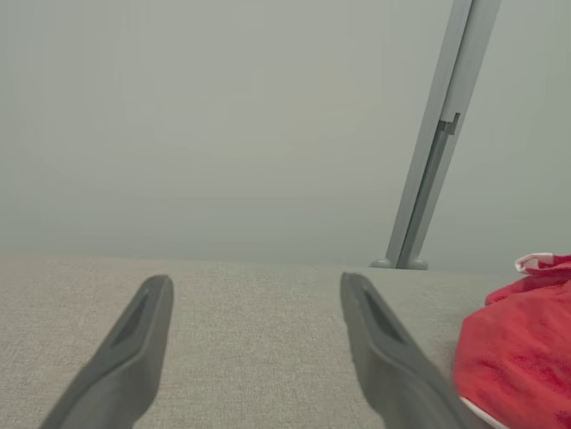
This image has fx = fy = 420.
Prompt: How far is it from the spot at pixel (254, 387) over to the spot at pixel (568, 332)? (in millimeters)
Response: 187 mm

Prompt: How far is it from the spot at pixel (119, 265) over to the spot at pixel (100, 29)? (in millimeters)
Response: 341 mm

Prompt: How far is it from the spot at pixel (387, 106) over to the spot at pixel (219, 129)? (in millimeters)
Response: 256 mm

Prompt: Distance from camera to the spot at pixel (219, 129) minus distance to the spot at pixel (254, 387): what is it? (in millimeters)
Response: 380 mm

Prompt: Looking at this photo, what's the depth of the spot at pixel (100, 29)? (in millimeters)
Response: 556 mm

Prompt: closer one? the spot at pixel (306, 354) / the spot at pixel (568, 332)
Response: The spot at pixel (568, 332)

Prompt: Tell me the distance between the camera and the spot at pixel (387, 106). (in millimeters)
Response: 665 mm

